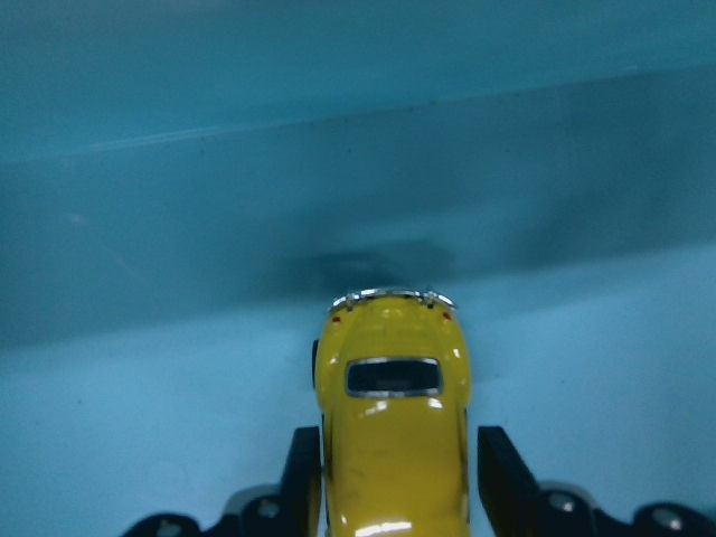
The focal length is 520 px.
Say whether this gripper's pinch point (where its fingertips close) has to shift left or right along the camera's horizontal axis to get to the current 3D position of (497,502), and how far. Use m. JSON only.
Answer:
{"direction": "right", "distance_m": 0.022}

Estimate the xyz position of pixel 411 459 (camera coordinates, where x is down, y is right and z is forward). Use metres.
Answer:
(0.051, 0.012, 0.135)

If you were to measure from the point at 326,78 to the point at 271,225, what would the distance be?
5.2cm

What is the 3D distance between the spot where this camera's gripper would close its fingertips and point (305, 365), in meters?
0.042

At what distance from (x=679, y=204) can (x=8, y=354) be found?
0.740 feet

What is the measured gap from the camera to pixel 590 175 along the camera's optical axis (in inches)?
6.60

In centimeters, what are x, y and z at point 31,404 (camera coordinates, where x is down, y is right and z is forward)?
(4.6, -11.0, 17.0)

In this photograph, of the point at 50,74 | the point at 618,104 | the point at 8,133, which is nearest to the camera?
the point at 50,74

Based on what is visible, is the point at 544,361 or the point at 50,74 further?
the point at 544,361

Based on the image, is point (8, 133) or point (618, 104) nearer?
point (8, 133)

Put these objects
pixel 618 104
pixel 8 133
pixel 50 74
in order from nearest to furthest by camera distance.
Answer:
pixel 50 74
pixel 8 133
pixel 618 104

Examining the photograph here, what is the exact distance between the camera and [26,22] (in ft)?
0.274

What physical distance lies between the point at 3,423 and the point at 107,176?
0.296ft

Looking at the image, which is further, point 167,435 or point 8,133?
point 167,435

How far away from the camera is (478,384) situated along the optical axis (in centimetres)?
17.4

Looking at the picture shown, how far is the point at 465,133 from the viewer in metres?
0.165

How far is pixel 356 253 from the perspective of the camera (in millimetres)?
168

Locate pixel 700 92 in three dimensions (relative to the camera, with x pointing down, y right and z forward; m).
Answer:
(-0.056, 0.108, 0.166)

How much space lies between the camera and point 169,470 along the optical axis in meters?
0.174

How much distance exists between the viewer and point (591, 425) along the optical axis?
17.7cm

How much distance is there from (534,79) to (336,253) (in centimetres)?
8.3

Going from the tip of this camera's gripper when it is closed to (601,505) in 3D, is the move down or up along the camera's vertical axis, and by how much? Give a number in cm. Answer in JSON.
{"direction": "down", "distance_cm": 2.4}

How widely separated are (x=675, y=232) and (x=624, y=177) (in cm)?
2.5

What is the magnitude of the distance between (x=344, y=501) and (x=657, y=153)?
0.473 feet

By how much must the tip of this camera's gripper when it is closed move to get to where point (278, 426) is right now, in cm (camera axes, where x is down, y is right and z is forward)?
(-0.6, -4.0, 1.4)

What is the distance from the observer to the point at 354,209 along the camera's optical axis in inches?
6.55

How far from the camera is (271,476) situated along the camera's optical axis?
176mm
